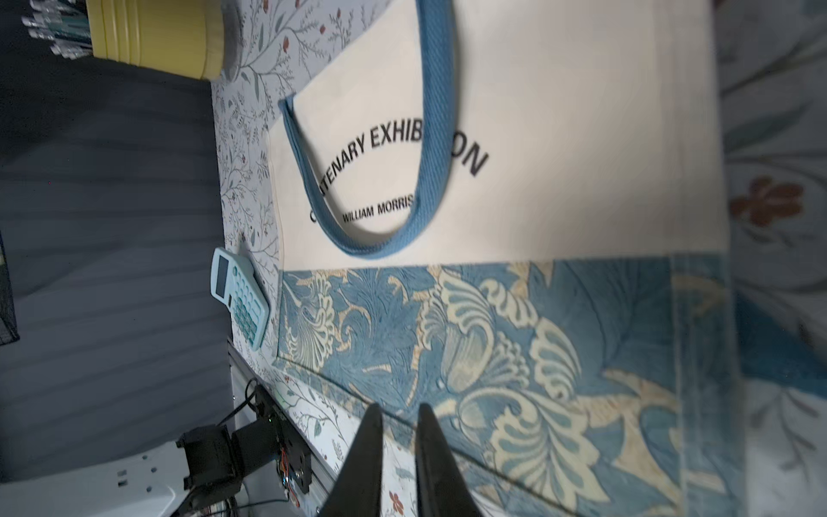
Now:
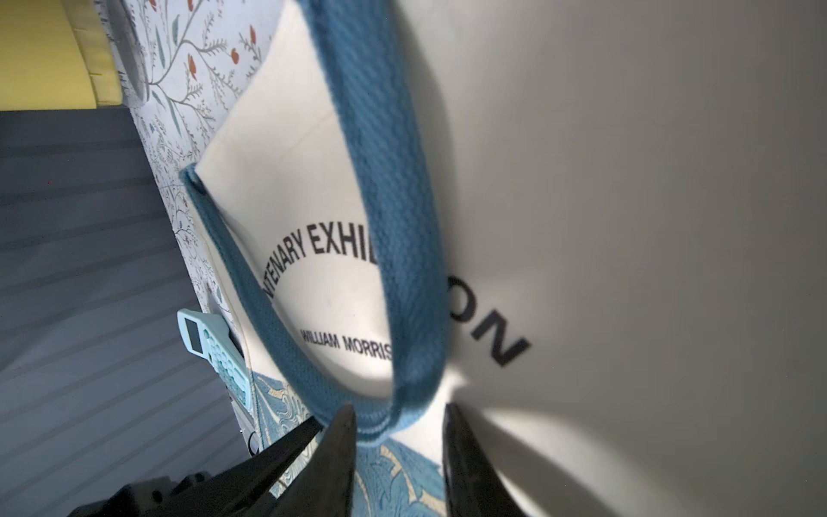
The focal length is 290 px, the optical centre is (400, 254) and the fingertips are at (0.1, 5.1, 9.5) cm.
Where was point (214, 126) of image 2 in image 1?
[292, 82]
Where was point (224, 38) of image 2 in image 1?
[317, 19]
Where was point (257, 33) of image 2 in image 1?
[342, 12]
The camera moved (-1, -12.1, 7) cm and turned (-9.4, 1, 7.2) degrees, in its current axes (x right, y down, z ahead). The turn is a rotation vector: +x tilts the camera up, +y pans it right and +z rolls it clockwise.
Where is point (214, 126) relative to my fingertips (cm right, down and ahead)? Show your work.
In image 1: (292, 82)
Lens distortion: small, but non-square pixels can throw off triangulation
Depth ~ 21.9 cm
Right of the camera ~ -14.1 cm
Down from the camera ~ -9.0 cm
From the fingertips = (right, down, depth) - fingertips = (-14.1, -9.0, 21.9) - (0.1, 5.1, 9.5) = (-14.2, -14.1, 12.4) cm
Between the fingers? no
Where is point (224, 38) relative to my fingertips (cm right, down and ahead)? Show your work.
In image 1: (317, 19)
Lens distortion: small, but non-square pixels can throw off triangulation
Depth ~ 16.5 cm
Right of the camera ~ -10.0 cm
Down from the camera ~ -11.5 cm
From the fingertips = (right, down, depth) - fingertips = (-10.0, -11.5, 16.5) - (0.1, 5.1, 9.5) = (-10.1, -16.6, 7.0) cm
Between the fingers? no
